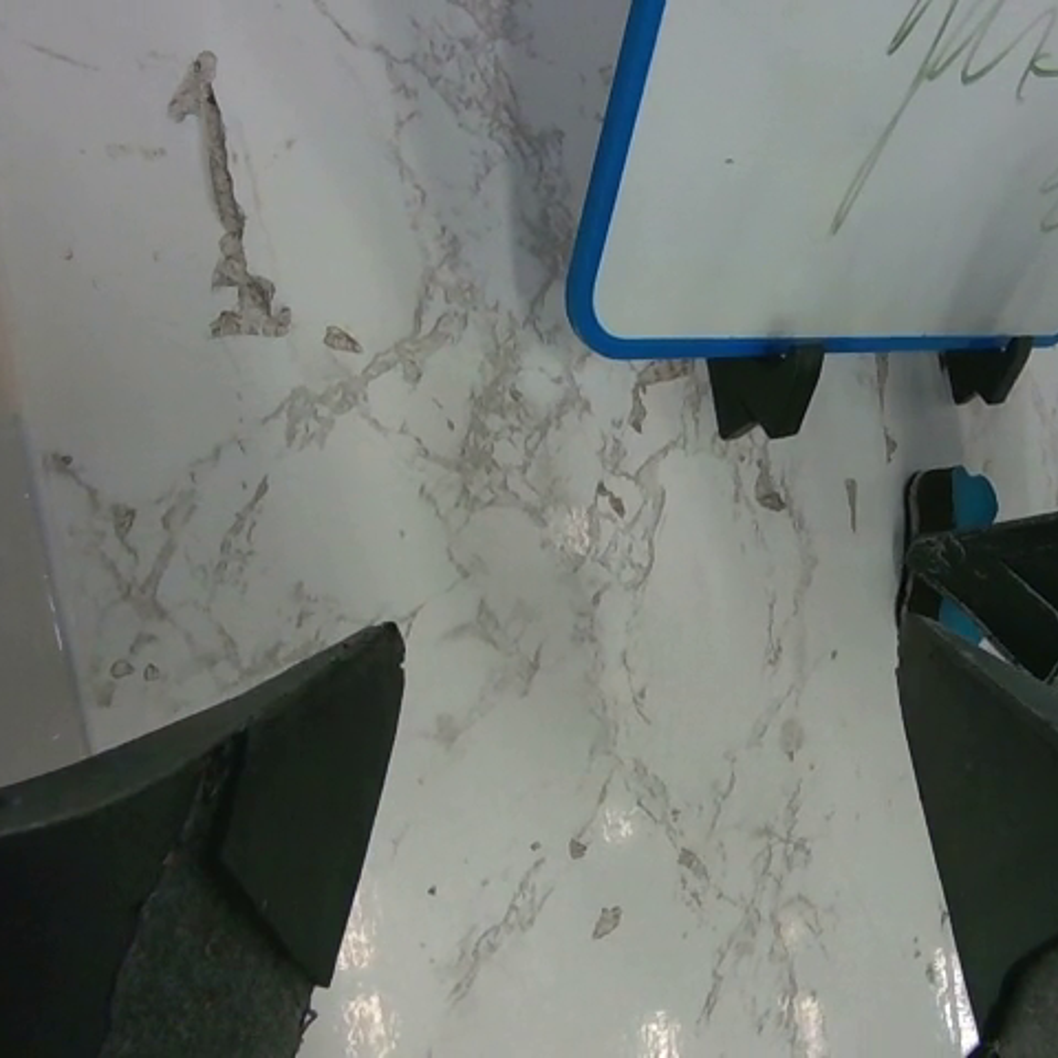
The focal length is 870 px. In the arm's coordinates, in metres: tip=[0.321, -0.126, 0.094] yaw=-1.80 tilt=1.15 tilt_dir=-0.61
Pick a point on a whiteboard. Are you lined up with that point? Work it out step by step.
Whiteboard: at (847, 175)
Going straight down, the gripper lands at: (422, 644)
Offset right in the picture: about 0.095 m
Offset up in the picture: about 0.134 m
Picture right, in the arm's axes = (cos(yaw), sin(yaw)) = (cos(-1.80), sin(-1.80)) = (-0.227, -0.974)
Picture up, in the arm's axes = (-sin(yaw), cos(yaw)) = (0.974, -0.227)
Move = offset right * picture right + offset up * picture up = 0.095 * (-0.227, -0.974) + 0.134 * (0.974, -0.227) = (0.109, -0.123) m
Goal = tip + move = (0.321, -0.126) + (0.109, -0.123) = (0.430, -0.249) m
Distance to move = sqrt(0.109^2 + (-0.123)^2) = 0.164 m
Lined up (within 0.02 m)? 0.164 >= 0.02, so no
